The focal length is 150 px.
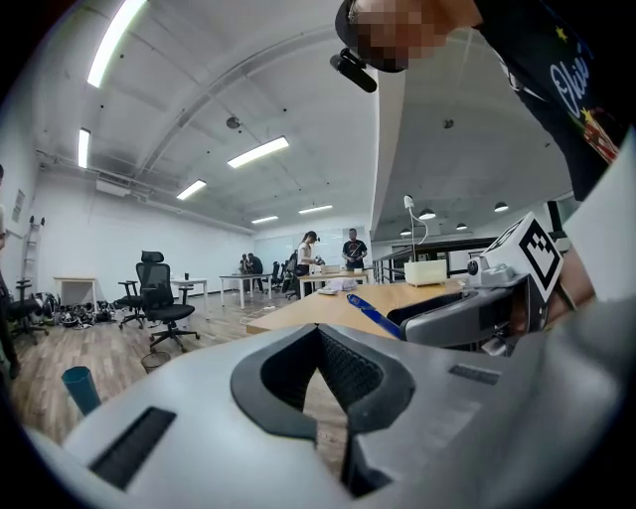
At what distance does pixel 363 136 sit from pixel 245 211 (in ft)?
17.809

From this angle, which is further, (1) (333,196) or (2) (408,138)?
(1) (333,196)

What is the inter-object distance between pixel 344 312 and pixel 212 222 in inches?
243.53

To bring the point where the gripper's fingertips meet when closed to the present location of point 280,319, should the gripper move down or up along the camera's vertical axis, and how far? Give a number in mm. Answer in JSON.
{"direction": "down", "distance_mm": 133}

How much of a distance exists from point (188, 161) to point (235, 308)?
12.601 ft

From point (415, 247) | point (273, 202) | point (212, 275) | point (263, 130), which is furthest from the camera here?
point (273, 202)

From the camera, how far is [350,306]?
49.5cm

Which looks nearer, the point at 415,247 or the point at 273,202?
the point at 415,247

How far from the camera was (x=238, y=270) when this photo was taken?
5.964 metres

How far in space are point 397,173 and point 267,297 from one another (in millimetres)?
5284

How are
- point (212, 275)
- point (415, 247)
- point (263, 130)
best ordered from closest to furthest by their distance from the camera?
point (415, 247) < point (263, 130) < point (212, 275)

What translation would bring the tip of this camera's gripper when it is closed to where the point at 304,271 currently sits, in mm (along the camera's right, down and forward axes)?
(-212, 327, 2664)

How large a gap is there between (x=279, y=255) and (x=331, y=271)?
3986mm

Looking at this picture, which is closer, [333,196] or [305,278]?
[305,278]

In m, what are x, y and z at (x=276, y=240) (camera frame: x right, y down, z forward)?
(-1.650, -0.493, 6.252)

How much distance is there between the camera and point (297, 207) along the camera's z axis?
6.180 meters

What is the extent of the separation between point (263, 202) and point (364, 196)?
4021 millimetres

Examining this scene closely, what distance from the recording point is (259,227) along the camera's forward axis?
6.539 m

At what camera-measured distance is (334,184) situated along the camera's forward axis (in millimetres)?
4840

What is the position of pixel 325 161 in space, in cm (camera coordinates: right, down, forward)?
(26.8, -242.0, 365.8)

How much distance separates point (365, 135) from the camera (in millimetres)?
2728

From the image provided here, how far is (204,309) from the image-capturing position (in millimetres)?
2843

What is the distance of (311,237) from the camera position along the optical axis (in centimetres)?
296.1

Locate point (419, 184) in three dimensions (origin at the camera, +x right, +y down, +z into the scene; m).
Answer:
(3.408, -2.199, 4.070)

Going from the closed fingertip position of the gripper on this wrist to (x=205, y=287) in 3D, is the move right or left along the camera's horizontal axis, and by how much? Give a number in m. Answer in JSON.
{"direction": "left", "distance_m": 1.987}

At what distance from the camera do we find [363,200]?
571.2cm

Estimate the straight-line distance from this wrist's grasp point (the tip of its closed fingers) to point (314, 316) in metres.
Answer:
0.326
